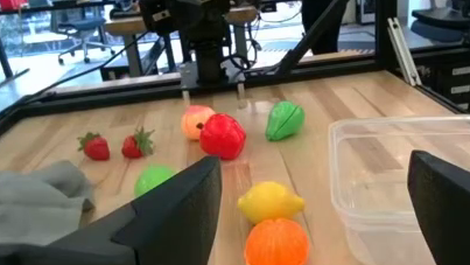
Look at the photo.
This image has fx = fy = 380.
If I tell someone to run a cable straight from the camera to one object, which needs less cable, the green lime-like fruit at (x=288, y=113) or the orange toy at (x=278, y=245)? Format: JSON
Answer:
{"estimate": "the orange toy"}
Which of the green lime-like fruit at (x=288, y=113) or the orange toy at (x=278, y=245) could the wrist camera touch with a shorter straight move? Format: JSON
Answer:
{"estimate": "the orange toy"}
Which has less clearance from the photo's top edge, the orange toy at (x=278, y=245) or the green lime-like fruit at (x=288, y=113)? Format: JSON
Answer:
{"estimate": "the green lime-like fruit"}
